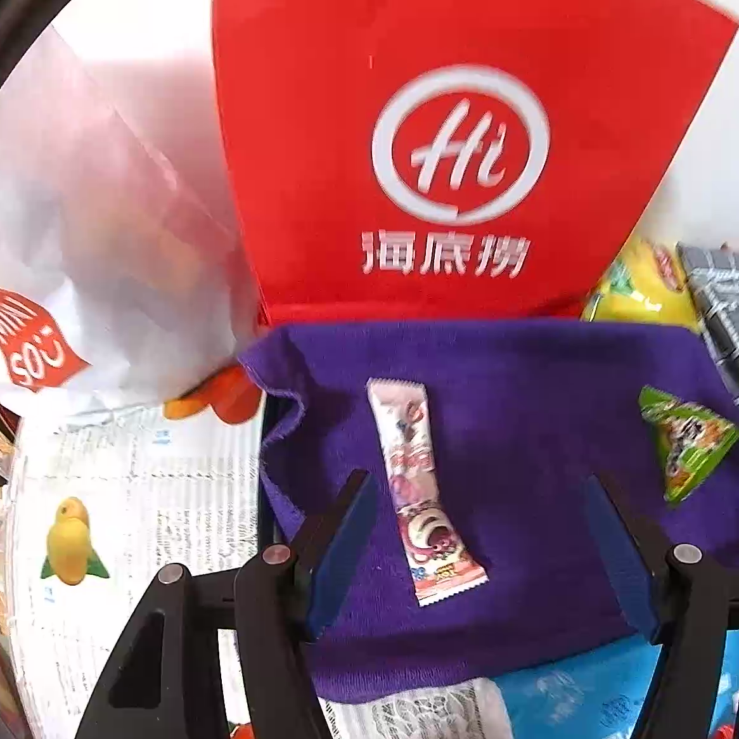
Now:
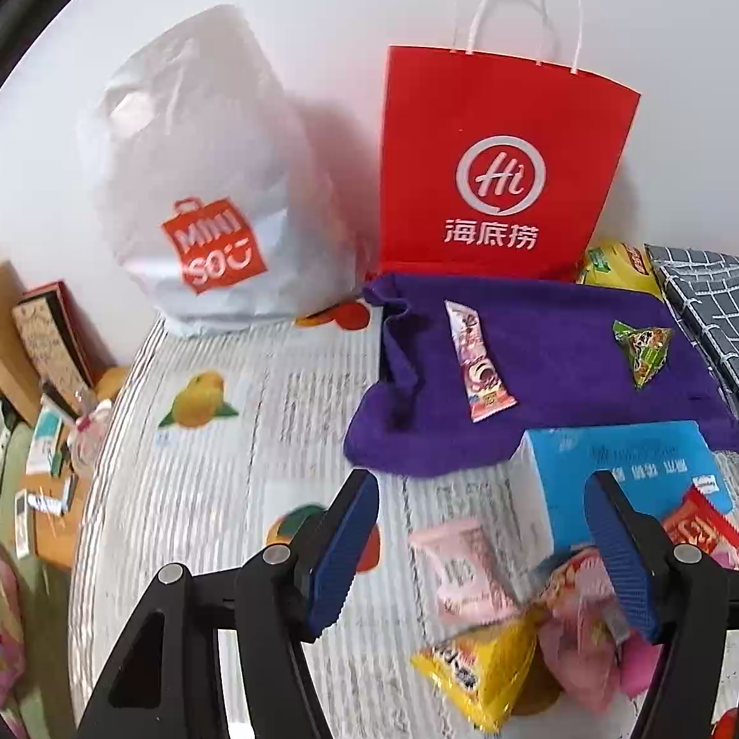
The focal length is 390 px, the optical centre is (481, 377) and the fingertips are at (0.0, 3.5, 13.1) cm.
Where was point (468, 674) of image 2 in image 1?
out of view
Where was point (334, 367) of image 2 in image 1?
[213, 498]
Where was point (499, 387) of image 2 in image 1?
[459, 555]
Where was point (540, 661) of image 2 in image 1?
out of view
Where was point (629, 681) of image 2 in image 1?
out of view
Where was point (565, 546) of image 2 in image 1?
out of view
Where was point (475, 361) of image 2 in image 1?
[418, 509]
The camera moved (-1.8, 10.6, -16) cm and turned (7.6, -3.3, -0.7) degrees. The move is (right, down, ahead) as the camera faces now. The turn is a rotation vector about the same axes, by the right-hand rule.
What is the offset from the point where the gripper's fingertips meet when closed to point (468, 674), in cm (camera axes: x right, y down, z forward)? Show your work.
In image 1: out of view, so can't triangulate
Estimated depth ≈ 17.1 cm
Right of the camera ≈ -0.7 cm
Down from the camera ≈ 16.6 cm
From the fingertips = (right, down, depth) − fingertips = (-0.7, 16.6, 17.1) − (0.0, 3.5, 13.1) = (-0.7, 13.1, 4.0) cm
Between the fingers? no
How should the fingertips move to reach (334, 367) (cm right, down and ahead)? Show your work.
In image 1: (213, 498)
Lens distortion: too large to triangulate
Estimated depth ≈ 34.3 cm
Right of the camera ≈ -13.5 cm
Down from the camera ≈ -0.9 cm
From the fingertips = (right, down, depth) − fingertips = (-13.5, -0.9, 34.3) − (0.0, 3.5, 13.1) = (-13.5, -4.4, 21.2) cm
Between the fingers? no
